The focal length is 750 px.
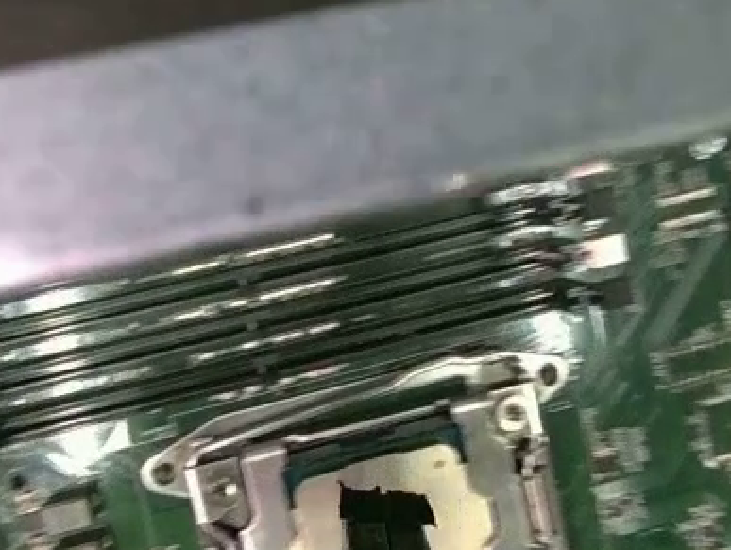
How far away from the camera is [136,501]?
17.4 cm

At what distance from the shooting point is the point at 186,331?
171 millimetres

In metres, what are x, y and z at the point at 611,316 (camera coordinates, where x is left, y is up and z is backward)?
(-0.061, -0.010, -0.189)

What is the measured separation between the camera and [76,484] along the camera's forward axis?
0.563 feet

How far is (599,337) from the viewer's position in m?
0.189

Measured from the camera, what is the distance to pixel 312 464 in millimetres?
174

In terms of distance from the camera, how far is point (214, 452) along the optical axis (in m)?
0.174

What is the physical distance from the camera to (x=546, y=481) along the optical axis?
0.609 feet

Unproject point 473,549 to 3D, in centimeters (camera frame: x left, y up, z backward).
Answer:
(-2.5, -6.5, -18.2)

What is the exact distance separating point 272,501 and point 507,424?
5.8cm

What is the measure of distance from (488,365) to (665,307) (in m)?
0.049

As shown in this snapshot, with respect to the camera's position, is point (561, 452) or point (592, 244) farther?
point (561, 452)

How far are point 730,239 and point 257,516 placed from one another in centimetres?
13.6

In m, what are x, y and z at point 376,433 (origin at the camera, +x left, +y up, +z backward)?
(-0.003, -0.037, -0.177)

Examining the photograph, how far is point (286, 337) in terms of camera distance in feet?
0.574

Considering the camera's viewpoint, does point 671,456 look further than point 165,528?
Yes

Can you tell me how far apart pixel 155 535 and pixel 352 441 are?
51 millimetres

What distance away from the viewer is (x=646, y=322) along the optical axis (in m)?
0.191

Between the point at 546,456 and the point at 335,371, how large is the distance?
0.056 meters

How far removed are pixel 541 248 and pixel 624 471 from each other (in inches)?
2.45

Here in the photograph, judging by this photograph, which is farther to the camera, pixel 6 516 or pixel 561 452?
pixel 561 452
